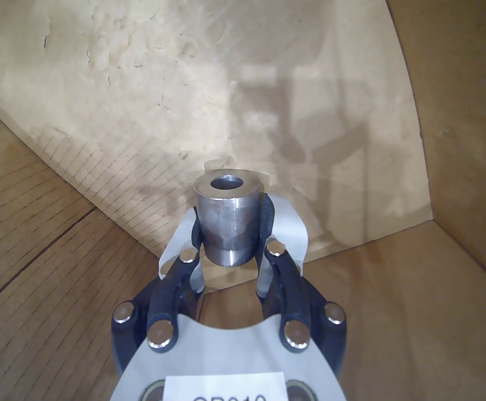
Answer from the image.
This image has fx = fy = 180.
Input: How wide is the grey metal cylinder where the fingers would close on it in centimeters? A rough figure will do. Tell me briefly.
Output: 3cm
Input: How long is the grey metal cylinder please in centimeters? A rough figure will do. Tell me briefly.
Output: About 6cm, I think.
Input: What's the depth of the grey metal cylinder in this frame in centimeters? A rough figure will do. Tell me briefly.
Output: Around 9cm.
